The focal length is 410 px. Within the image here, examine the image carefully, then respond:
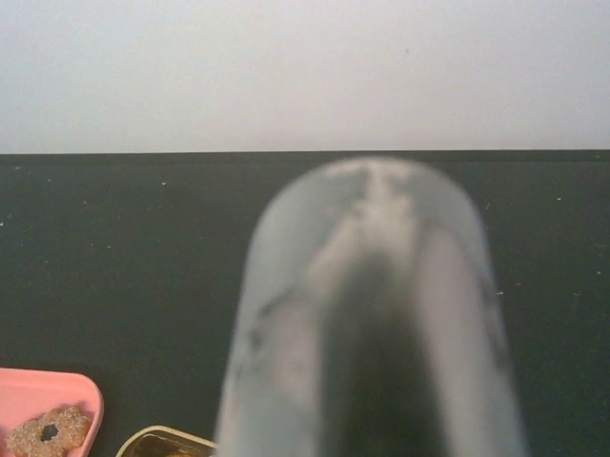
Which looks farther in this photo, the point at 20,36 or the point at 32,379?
the point at 20,36

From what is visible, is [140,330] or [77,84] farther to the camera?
[77,84]

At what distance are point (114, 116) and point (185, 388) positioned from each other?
13.23 inches

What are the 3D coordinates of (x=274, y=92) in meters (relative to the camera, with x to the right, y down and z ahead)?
(-0.032, -0.146, 0.447)

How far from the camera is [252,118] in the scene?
18.73 inches

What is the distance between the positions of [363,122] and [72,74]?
31.9cm

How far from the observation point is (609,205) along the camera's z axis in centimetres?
38.0

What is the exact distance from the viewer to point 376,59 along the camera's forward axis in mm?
404

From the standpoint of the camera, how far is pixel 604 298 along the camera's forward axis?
0.319 metres

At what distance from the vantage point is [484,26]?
0.368m

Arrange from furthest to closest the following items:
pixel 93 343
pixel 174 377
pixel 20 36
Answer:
pixel 20 36
pixel 93 343
pixel 174 377

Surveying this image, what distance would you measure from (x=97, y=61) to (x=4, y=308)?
259mm

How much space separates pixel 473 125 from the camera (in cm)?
44.7

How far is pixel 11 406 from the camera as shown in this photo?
320 mm

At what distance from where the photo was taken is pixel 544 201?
0.392 metres

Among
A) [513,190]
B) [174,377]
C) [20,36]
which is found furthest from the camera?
[20,36]

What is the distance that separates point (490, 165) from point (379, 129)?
0.128 metres

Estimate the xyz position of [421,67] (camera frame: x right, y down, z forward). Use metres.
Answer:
(0.118, -0.162, 0.405)

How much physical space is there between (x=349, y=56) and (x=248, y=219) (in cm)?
19.1

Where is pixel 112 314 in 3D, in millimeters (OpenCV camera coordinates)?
(-164, 74, 366)

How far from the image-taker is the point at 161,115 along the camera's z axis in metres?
0.488

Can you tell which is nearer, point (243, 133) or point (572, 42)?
point (572, 42)

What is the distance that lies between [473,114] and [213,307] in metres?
0.334
